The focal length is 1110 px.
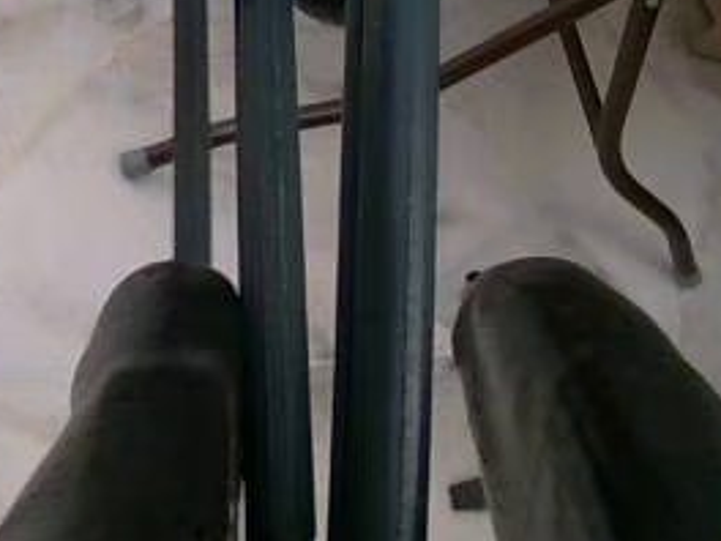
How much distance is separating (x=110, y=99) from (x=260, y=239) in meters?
0.934

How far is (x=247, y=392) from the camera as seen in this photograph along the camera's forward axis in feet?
0.286

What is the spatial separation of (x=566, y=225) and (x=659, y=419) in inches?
44.72

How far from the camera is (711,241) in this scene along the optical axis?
1.294m

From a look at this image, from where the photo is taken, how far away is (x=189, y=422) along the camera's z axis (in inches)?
2.99

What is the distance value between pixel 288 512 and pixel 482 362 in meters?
0.021

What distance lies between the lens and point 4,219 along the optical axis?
87.8 cm

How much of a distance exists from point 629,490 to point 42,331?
32.36 inches

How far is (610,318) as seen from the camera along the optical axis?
0.292 feet

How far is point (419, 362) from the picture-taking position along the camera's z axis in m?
0.080

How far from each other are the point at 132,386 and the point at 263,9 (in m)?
0.043

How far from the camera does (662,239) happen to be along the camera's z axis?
4.122ft

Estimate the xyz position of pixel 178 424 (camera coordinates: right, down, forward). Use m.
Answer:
(-0.013, 0.011, 0.075)

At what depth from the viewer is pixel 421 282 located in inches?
3.10

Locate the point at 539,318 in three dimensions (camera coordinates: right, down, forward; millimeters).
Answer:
(14, 4, 91)

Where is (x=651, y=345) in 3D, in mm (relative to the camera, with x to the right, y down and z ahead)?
(21, 5, 85)

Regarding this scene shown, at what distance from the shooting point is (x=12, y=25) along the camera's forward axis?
975 mm
